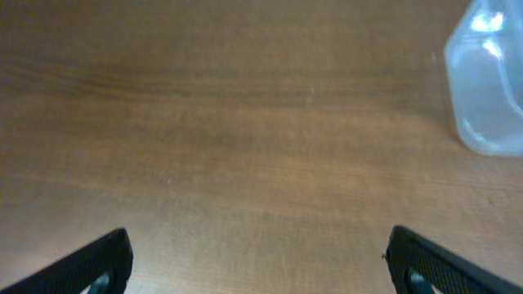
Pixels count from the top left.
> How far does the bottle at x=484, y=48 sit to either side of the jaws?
Right by 20.3 centimetres.
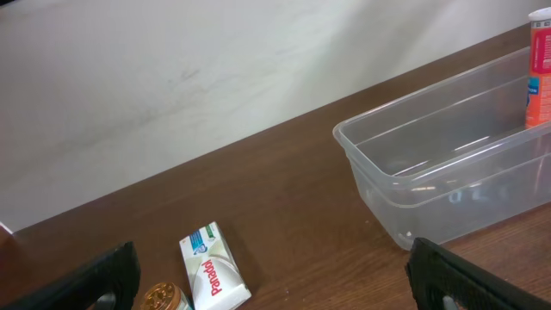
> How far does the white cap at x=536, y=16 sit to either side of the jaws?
Right by 27.5 centimetres.
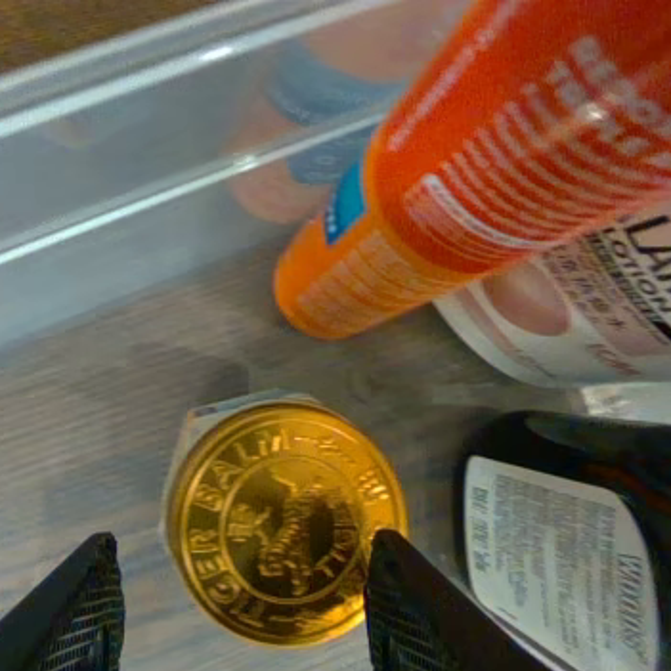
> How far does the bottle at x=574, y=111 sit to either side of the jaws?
Right by 3.0 centimetres.
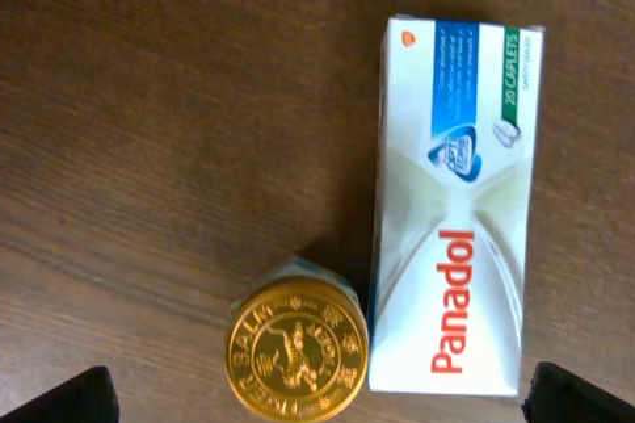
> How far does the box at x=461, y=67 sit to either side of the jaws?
Right by 4.3 centimetres.
